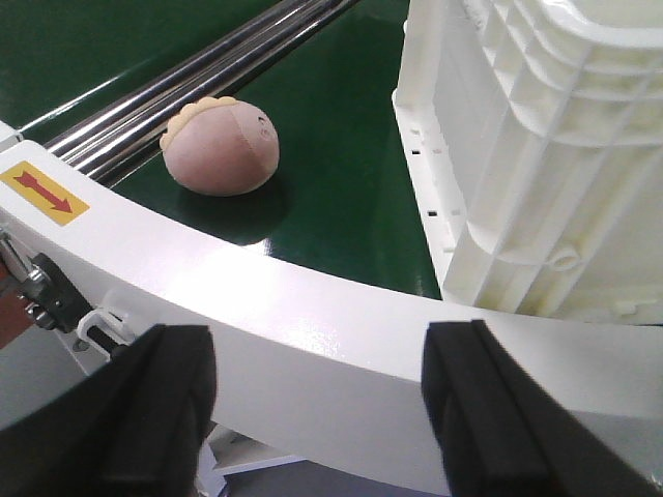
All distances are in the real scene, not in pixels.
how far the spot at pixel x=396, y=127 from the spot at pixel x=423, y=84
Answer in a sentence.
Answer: It comes to 4.8 centimeters.
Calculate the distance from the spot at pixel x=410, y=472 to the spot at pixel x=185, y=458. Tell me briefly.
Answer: roughly 31.7 centimeters
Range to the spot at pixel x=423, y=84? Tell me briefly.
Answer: 49.2 centimeters or so.
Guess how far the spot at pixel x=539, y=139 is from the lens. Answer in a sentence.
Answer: The depth is 24.2 centimeters.
